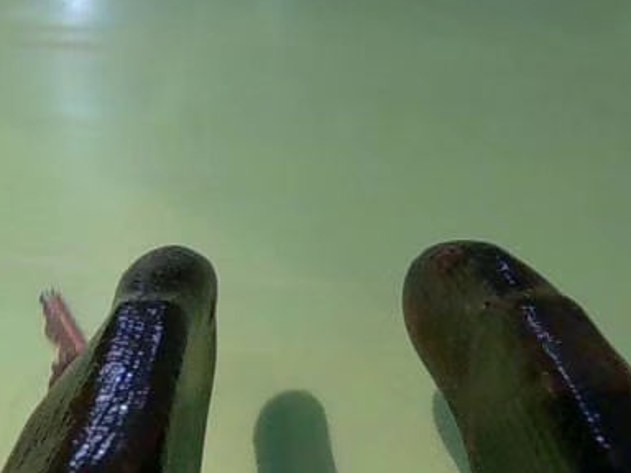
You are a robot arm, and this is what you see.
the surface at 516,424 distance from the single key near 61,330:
12 centimetres
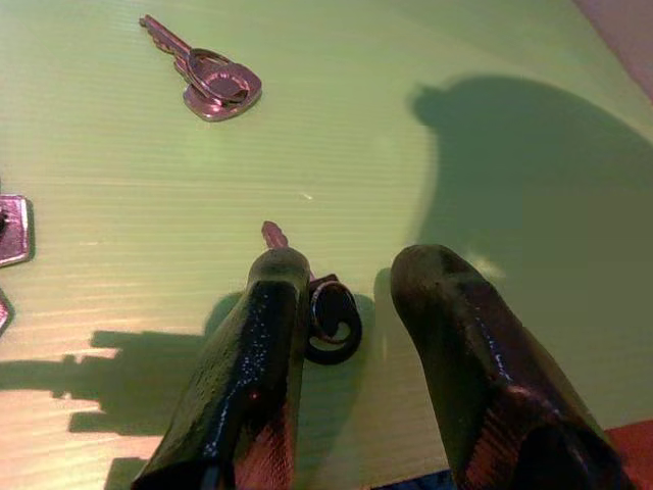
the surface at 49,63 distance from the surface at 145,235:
8 centimetres
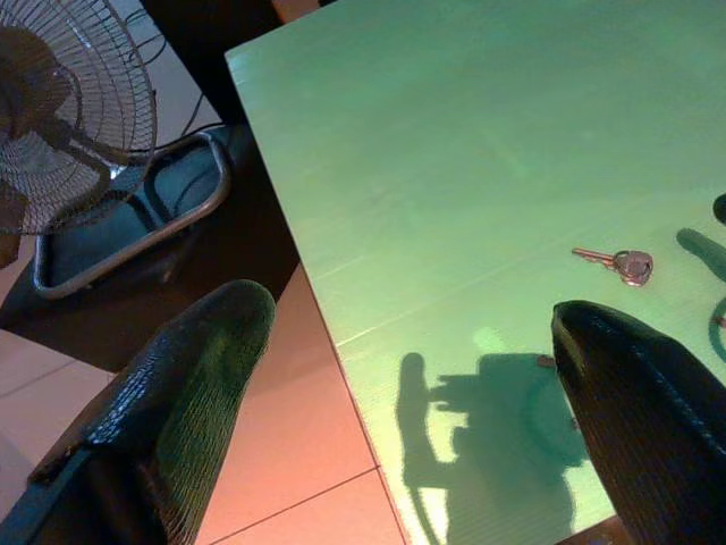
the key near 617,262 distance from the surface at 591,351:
28 centimetres
